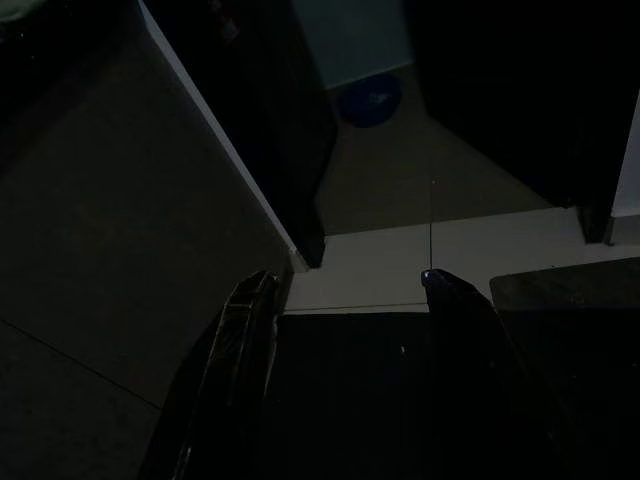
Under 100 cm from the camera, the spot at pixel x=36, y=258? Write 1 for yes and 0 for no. 1
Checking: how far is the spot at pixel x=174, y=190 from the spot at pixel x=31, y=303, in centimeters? about 30.9 cm
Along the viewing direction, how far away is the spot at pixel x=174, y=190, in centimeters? about 74.0 cm
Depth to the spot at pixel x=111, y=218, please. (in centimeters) about 61.0 cm
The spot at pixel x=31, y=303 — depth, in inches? about 19.5 in
